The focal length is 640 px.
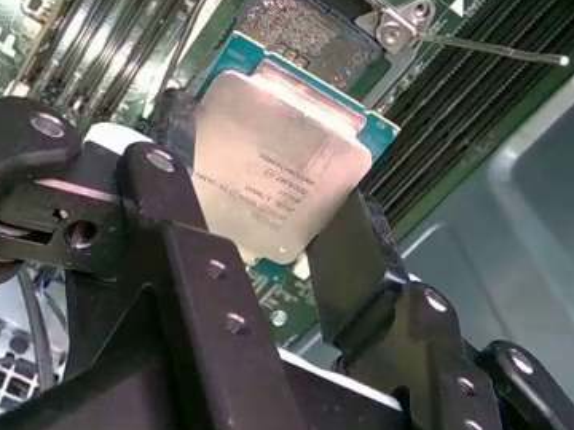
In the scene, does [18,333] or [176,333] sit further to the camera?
[18,333]

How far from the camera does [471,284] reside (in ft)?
0.785

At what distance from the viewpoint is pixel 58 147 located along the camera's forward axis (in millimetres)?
98

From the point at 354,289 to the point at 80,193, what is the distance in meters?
0.064

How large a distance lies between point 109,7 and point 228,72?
108 mm

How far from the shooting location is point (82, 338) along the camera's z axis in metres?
0.099

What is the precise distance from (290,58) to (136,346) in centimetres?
17.8

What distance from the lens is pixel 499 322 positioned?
8.57 inches

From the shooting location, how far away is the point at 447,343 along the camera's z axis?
112 millimetres

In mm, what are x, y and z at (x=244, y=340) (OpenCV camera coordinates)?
(-5, 15, 76)

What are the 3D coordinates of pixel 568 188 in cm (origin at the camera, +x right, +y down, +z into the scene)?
(9.6, -0.9, 22.9)

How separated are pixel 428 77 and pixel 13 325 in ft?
0.782

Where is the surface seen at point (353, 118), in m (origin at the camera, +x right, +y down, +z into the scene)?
(0.015, -0.022, 0.149)

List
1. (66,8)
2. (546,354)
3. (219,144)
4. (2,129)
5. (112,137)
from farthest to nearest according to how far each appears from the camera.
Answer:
1. (66,8)
2. (546,354)
3. (219,144)
4. (112,137)
5. (2,129)

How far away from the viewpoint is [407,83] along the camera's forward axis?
9.69 inches

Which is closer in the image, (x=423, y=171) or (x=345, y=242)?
(x=345, y=242)

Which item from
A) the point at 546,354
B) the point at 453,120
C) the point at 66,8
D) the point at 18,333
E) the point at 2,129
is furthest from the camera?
the point at 18,333

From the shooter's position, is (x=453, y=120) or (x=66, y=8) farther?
(x=453, y=120)

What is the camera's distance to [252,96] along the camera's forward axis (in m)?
0.138

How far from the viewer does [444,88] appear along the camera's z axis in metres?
0.247

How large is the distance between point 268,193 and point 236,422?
0.090 m

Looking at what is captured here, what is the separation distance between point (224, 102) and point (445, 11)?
0.127 m

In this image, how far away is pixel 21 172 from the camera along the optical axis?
0.296ft
